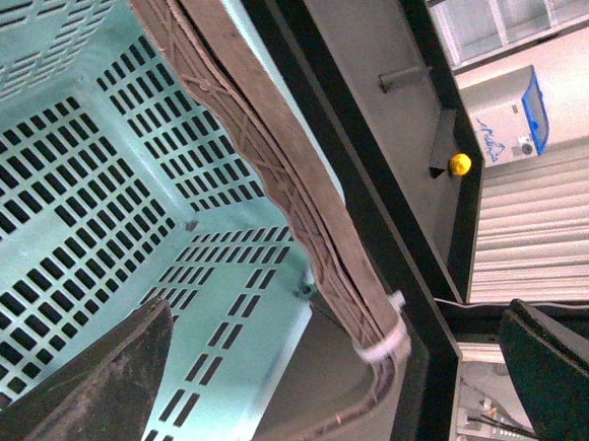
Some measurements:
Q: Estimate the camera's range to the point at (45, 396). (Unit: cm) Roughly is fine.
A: It's about 7cm away.
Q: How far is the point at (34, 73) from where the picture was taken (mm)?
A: I'd say 333mm.
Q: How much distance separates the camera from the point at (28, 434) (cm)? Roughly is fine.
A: It's roughly 6cm from the lens.
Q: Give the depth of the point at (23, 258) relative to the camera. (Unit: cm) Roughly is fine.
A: Around 34cm.
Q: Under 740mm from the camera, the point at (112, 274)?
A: Yes.
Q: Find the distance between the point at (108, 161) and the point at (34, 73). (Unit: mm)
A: Around 106mm, point to point.
